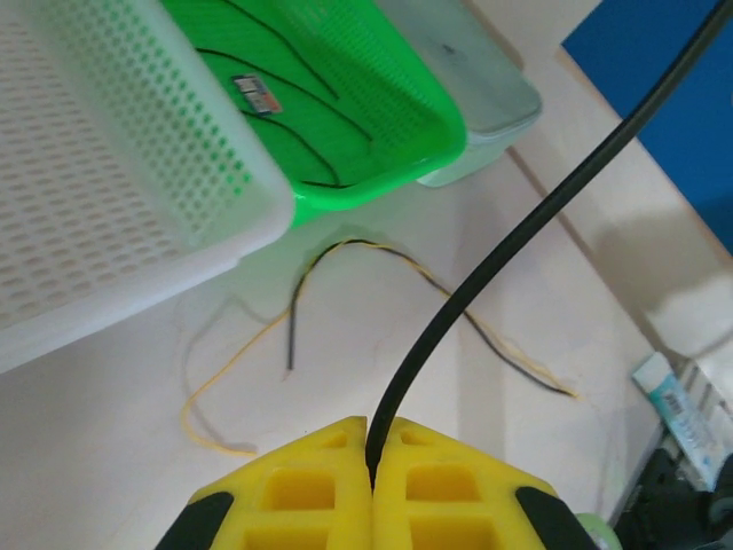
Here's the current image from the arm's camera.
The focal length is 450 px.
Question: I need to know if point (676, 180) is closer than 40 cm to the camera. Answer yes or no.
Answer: no

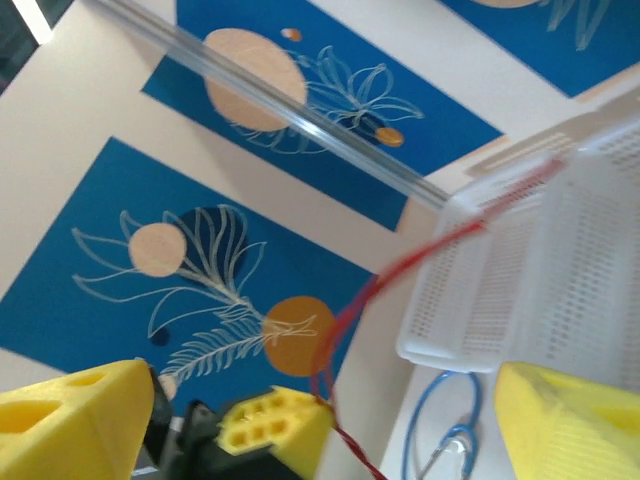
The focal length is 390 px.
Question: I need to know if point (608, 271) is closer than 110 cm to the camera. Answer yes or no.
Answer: yes

